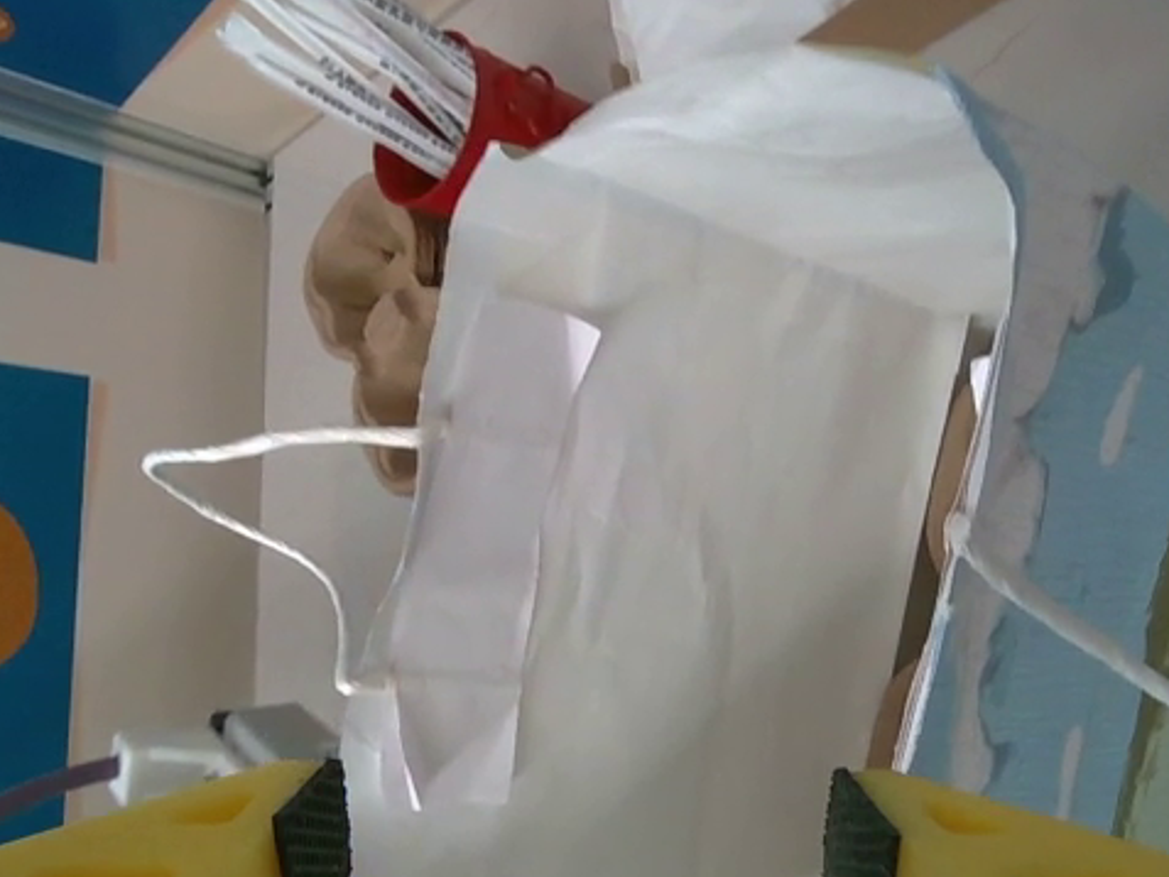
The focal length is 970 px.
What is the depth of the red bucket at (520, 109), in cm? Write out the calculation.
True size ~ 9.2 cm
Edges: (420, 212), (523, 69)
Size in pixels = sqrt((523 - 420)**2 + (212 - 69)**2) = 176 px
Depth = focal length * true size / size in pixels = 970 * 9.2 / 176 = 50.7 cm
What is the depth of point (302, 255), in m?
0.863
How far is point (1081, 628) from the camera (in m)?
0.186
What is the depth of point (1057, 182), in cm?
16.0
